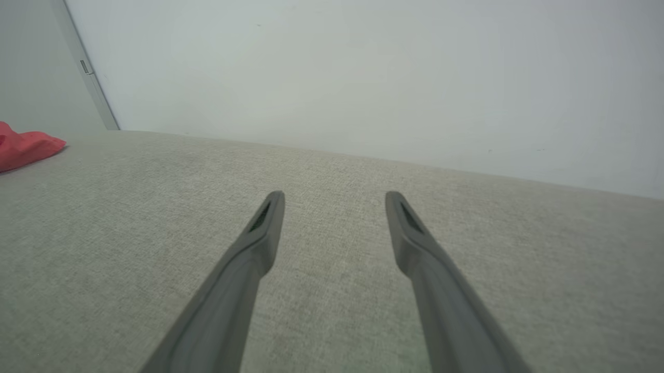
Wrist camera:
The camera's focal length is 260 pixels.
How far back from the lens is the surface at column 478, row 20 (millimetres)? 335
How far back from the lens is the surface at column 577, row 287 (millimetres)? 136
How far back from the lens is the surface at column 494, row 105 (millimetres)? 376
